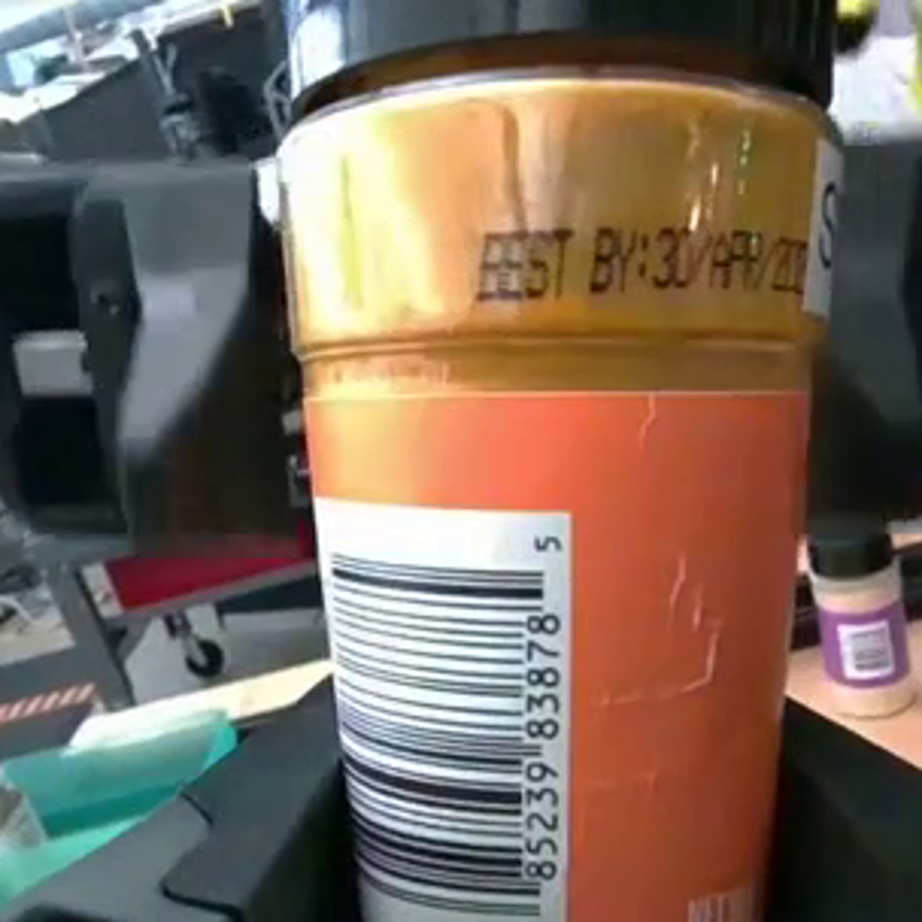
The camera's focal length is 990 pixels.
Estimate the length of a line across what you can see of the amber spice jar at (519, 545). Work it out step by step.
True size ≈ 3.7 cm
Opposite edges: (319, 545), (796, 545)
Size in the image = 796 - 319 = 477 px
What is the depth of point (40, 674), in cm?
346.4
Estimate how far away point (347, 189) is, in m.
0.07
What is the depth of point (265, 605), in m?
3.30
